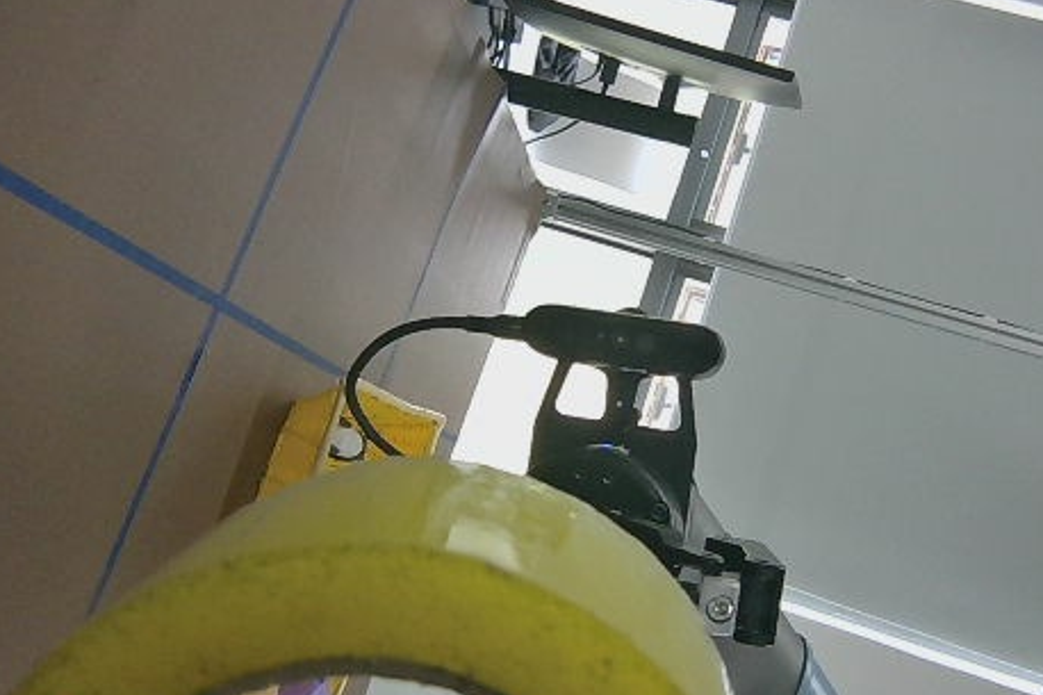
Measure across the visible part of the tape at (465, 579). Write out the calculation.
Real span ~ 8.4 cm
Edges: (44, 663), (720, 663)
Apparent span = 720 - 44 = 676 px
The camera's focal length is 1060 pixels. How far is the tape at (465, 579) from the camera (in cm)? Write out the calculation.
Distance = focal length * real span / apparent span = 1060 * 8.4 / 676 = 13.2 cm
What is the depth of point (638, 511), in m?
0.440
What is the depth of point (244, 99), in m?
0.743
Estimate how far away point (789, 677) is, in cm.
57.4
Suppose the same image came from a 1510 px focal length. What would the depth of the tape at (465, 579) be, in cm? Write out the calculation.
Distance = focal length * real span / apparent span = 1510 * 8.4 / 676 = 18.8 cm
